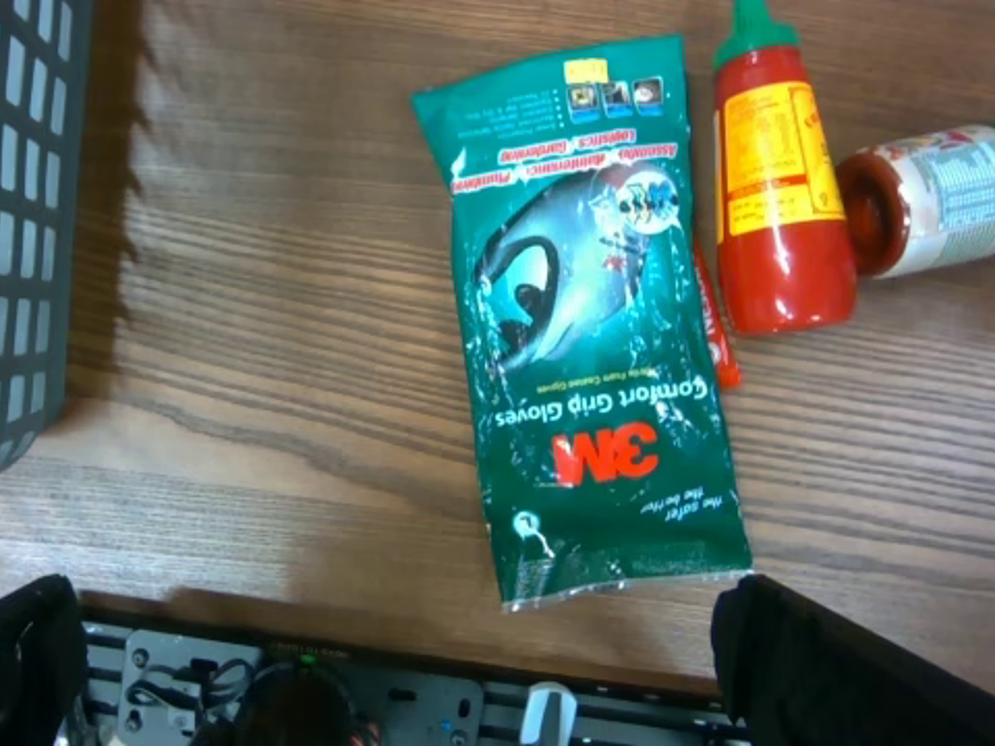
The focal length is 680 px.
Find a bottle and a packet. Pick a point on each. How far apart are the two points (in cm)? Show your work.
Bottle: at (784, 251), depth ≈ 32.2 cm
Packet: at (558, 133), depth ≈ 33.9 cm
Gap in the image plane ≈ 12.2 cm
Depth gap = 33.9 - 32.2 = 1.7 cm
Total distance = sqrt(gap in the image plane^2 + depth gap^2) = sqrt(12.2^2 + 1.7^2) = 12.3 cm
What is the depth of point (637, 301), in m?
0.353
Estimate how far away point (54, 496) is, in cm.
39.0
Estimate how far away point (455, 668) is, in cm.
38.9
